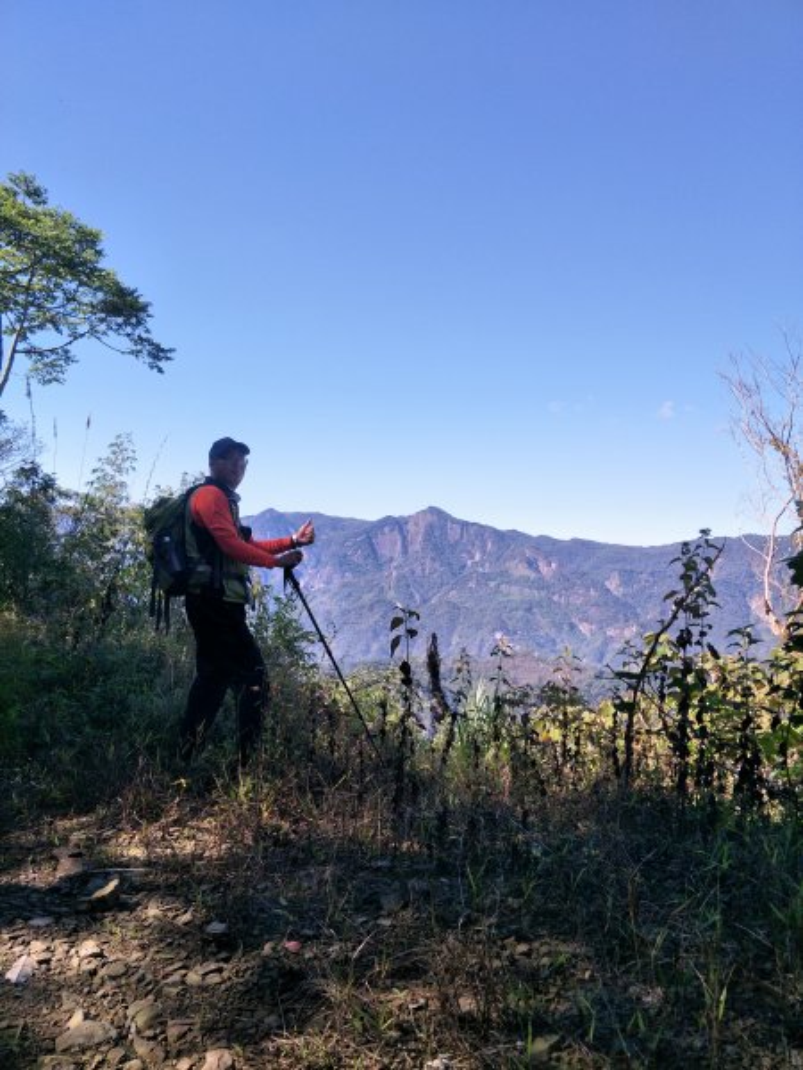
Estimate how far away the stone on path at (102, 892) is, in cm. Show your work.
Endpoints: (87, 903), (120, 879)
Real size ≈ 16.9 cm
Size in pixels = √((120 − 87)² + (903 − 879)²) = 41 px
Focal length ≈ 780 px
Distance from the camera = focal length × real size / size in pixels = 780 × 16.9 / 41 = 321.5 cm
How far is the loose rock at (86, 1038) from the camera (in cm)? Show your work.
Endpoints: (55, 1043), (116, 1030)
Real size ≈ 19.0 cm
Size in pixels = √((116 − 55)² + (1043 − 1030)²) = 62 px
Distance from the camera = focal length × real size / size in pixels = 780 × 19.0 / 62 = 239.0 cm
